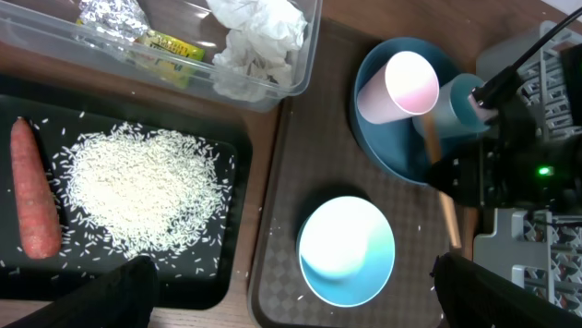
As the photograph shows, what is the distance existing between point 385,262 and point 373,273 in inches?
0.78

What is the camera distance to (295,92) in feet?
0.952

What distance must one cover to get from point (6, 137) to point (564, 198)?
1.632 ft

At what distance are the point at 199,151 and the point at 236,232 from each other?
3.97 inches

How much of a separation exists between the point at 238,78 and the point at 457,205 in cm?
37.2

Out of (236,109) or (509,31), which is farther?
(509,31)

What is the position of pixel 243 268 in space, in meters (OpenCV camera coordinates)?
(-0.054, 0.118, 0.339)

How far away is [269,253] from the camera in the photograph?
34.9cm

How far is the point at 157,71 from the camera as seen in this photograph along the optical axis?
1.014 feet

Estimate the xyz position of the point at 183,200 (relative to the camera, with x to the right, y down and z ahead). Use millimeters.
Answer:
(-118, 39, 328)

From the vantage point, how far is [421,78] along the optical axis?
1.202 ft

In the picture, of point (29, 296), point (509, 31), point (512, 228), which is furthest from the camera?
point (509, 31)

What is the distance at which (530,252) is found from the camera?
1.231 feet

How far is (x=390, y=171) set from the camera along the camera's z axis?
15.33 inches

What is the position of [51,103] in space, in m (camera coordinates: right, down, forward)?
(-0.244, -0.061, 0.304)

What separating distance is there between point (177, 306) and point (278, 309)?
111mm

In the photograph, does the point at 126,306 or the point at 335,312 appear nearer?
the point at 126,306

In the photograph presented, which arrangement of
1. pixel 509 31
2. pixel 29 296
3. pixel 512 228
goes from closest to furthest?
1. pixel 29 296
2. pixel 512 228
3. pixel 509 31

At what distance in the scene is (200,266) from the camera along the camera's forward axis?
32.4 centimetres

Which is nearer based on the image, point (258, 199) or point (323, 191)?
point (258, 199)

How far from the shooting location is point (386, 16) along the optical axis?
1.518 ft

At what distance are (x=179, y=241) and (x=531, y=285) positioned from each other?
43.3 cm

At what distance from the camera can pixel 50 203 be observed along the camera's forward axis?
280 millimetres
